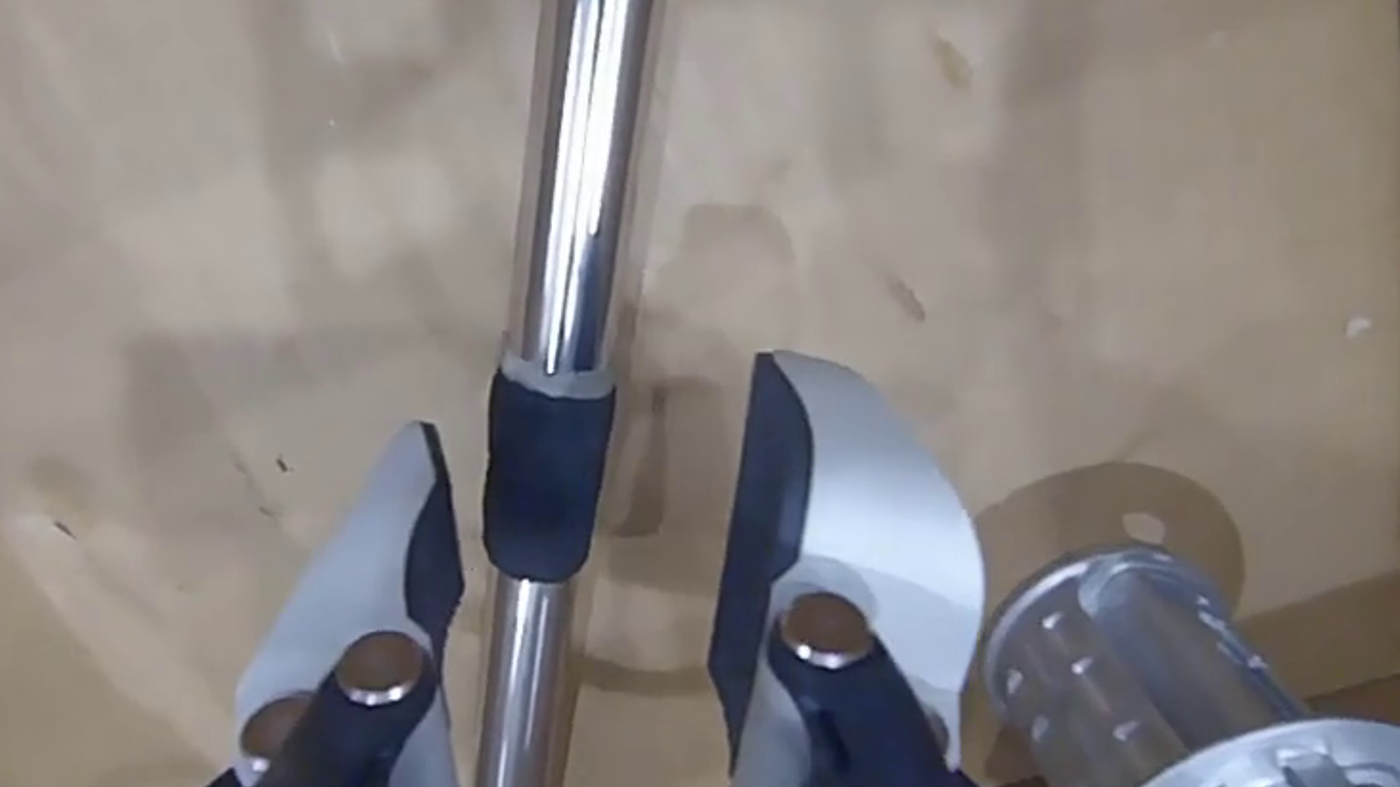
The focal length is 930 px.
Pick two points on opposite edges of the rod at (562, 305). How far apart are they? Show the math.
True size ≈ 1.5 cm
Edge pixels: (520, 300), (619, 313)
Size in the image = √((619 - 520)² + (313 - 300)²) = 100 px
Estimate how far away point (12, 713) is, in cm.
17.8
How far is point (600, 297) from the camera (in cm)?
13.8
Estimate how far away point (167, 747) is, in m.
0.18
